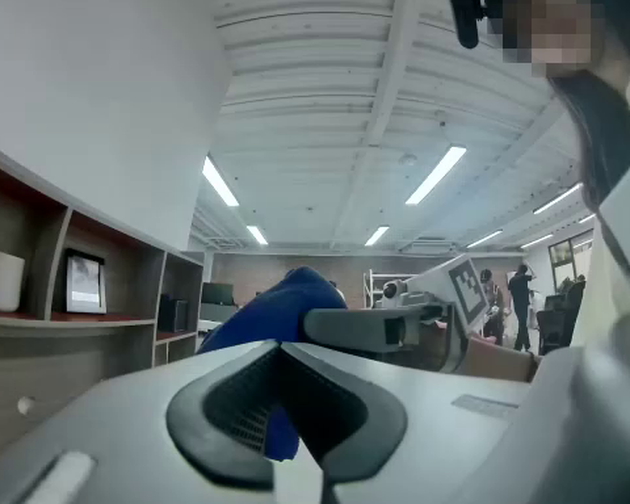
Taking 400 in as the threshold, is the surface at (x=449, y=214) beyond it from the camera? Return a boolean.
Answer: False
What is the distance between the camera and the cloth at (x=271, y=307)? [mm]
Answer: 143 mm.
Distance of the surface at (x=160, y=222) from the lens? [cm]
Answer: 62.6 cm.
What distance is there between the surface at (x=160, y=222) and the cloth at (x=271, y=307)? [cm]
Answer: 76.3 cm.
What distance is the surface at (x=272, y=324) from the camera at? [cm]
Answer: 13.4 cm.
